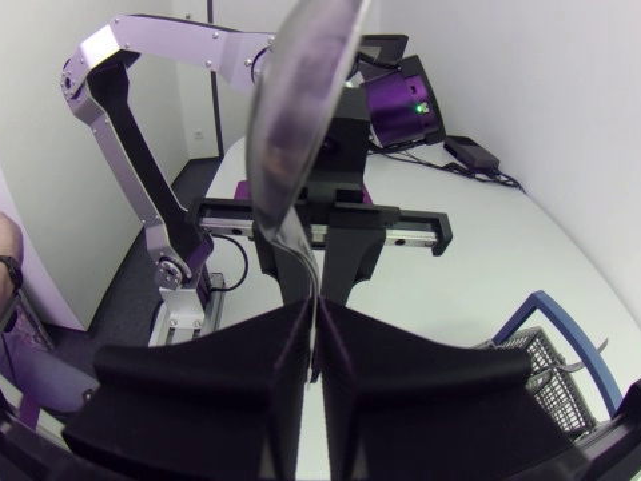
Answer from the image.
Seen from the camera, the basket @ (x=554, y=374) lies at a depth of 25.5 centimetres.
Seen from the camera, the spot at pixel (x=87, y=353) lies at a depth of 105.3 centimetres.
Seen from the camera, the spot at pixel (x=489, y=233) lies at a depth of 66.3 centimetres.
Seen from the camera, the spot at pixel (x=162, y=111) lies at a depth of 203.5 centimetres.
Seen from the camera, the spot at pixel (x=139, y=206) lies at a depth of 31.7 centimetres.
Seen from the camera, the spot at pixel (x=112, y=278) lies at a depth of 144.9 centimetres.
